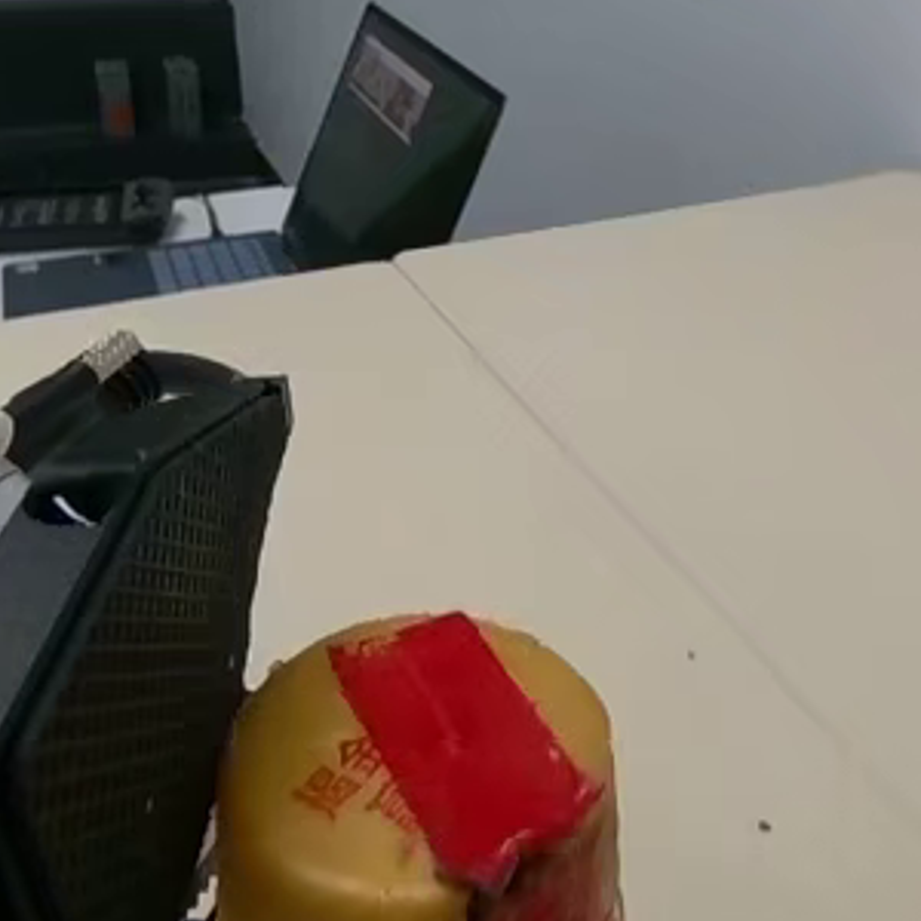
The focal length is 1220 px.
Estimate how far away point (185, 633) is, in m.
0.08
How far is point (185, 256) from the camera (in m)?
1.04
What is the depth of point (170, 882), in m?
0.07
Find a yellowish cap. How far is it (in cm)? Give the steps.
Position in the image: (406, 818)
Edge pixels: (216, 822), (618, 822)
Span in pixels = 618 − 216 = 402 px
True span ≈ 2.8 cm
Depth = focal length × true span / span in pixels = 1220 × 2.8 / 402 = 8.5 cm
